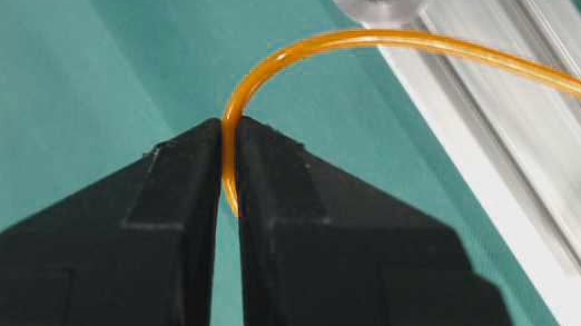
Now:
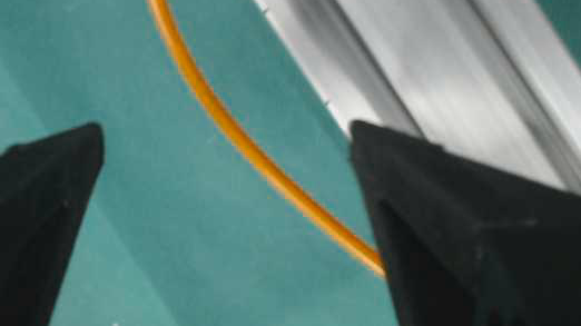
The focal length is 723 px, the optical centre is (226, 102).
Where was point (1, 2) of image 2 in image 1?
[157, 55]
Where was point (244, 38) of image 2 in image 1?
[364, 88]
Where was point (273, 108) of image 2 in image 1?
[387, 147]
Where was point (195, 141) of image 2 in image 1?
hidden
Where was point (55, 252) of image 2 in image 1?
on the gripper
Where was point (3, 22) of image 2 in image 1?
[158, 71]
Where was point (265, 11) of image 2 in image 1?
[392, 68]
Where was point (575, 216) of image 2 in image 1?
on the gripper
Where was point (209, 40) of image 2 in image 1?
[334, 89]
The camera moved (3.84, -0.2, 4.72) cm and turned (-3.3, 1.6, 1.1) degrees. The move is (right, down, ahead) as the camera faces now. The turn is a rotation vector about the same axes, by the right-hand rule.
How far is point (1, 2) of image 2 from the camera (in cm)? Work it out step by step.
Same point in image 1: (157, 55)
Lens distortion: small
With the camera's turn undone = (157, 55) rotated by (3.3, -1.6, -1.1) degrees = (135, 14)
Parallax in x = 135 - 1 = 134 px
Pixels from centre = 135 - 226 = -91 px
Depth = (focal length * move right - pixels from centre * move ahead) / parallax = (723 * 3.84 - (-91) * 4.72) / 134 = (2776.32 - (-429.52)) / 134 = 3205.84 / 134 = 23.9 cm
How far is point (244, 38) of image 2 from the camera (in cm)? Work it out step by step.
Same point in image 1: (364, 88)
Lens distortion: small
With the camera's turn undone = (364, 88) rotated by (3.3, -1.6, -1.1) degrees = (343, 44)
Parallax in x = 343 - 244 = 99 px
Pixels from centre = 343 - 226 = 117 px
Depth = (focal length * move right - pixels from centre * move ahead) / parallax = (723 * 3.84 - 117 * 4.72) / 99 = (2776.32 - 552.24) / 99 = 2224.08 / 99 = 22.5 cm
